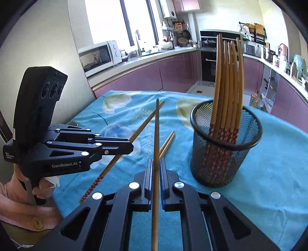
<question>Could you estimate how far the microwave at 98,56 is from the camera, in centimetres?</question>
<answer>approx. 70.7 centimetres</answer>
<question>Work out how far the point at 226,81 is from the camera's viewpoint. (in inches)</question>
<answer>approx. 4.9 inches</answer>
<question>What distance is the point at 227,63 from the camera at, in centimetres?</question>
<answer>approx. 11.8 centimetres</answer>
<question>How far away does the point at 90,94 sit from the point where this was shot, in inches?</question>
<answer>approx. 20.2 inches</answer>
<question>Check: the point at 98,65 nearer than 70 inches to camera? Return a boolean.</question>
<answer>true</answer>
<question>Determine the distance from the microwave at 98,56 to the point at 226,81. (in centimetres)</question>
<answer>approx. 96.1 centimetres</answer>
